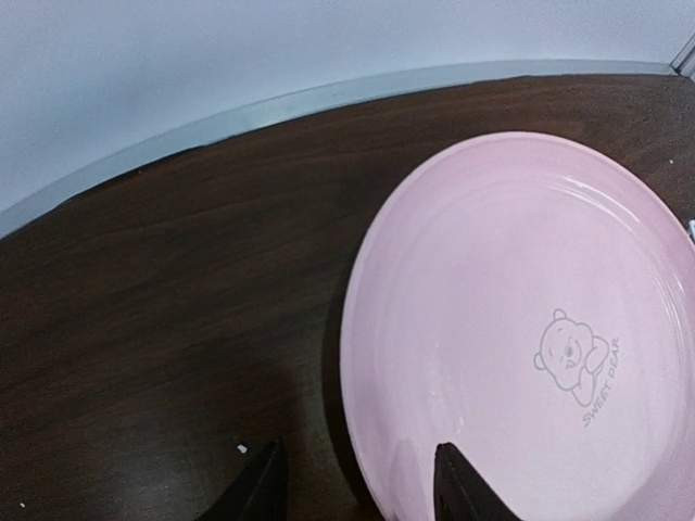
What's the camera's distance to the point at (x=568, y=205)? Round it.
0.16 metres
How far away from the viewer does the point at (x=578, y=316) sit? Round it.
0.14 metres
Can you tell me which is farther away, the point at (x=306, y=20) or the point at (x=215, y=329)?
the point at (x=306, y=20)
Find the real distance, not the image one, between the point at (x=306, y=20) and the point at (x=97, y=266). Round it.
0.15 metres
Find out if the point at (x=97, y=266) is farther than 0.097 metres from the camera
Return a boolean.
true
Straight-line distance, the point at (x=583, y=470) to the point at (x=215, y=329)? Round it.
0.16 metres
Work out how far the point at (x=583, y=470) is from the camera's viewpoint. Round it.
0.12 metres
